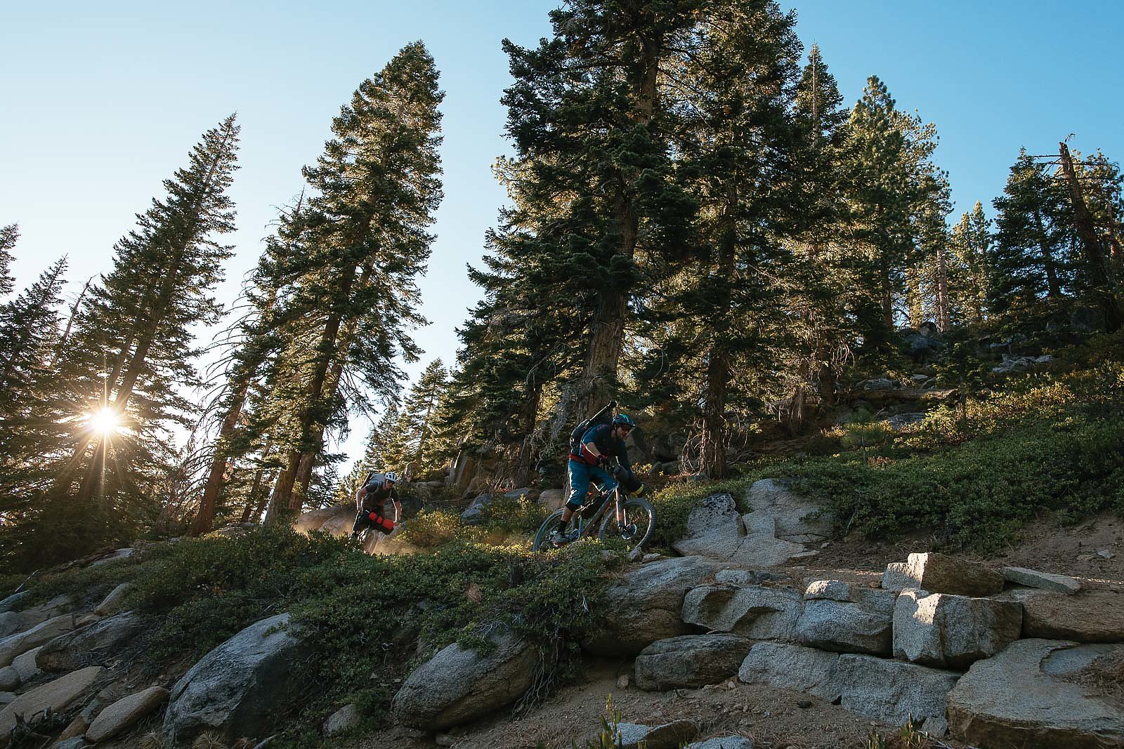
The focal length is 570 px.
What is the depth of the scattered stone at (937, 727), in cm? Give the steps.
Edges: (920, 726), (948, 727)
Physical span ≈ 20.6 cm
Span in pixels = √((948 - 920)² + (727 - 726)²) = 28 px
Depth = focal length × physical span / span in pixels = 570 × 20.6 / 28 = 419.4 cm
